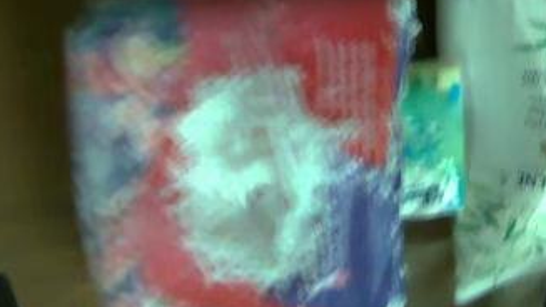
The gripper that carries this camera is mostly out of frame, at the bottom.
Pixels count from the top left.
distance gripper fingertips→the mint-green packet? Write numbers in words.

Seventeen centimetres

